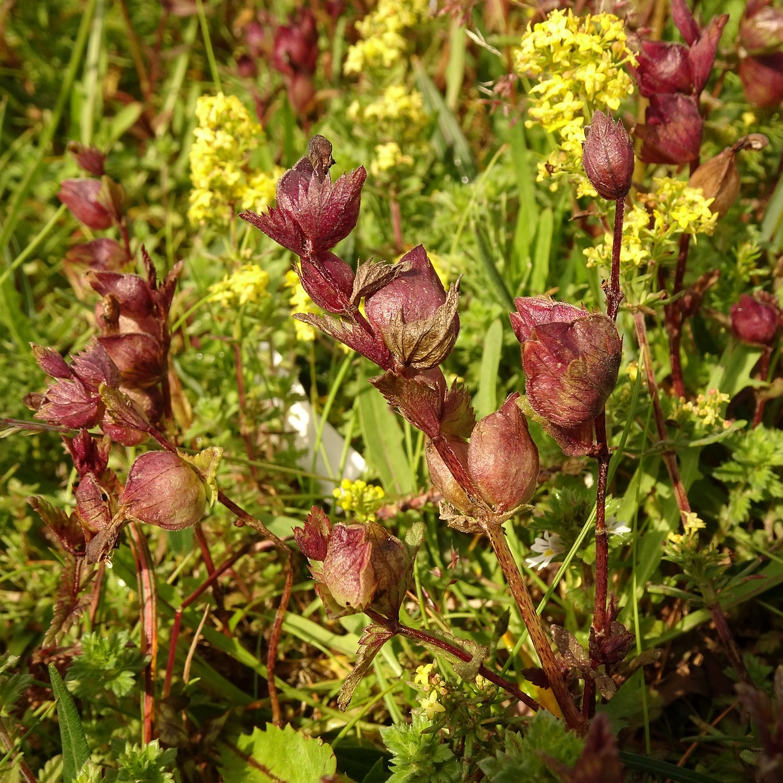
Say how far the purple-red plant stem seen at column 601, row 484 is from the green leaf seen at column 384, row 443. About 6.9 centimeters apart.
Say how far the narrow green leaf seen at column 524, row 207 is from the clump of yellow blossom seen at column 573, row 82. About 5.7 centimeters apart.
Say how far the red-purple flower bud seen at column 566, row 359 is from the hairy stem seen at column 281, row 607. About 5.9 centimeters apart.
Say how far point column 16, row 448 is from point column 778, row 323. About 13.8 centimeters apart.
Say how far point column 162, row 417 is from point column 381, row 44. About 11.5 centimeters apart.
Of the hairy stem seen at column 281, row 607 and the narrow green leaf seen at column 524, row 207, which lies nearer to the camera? Going with the hairy stem.
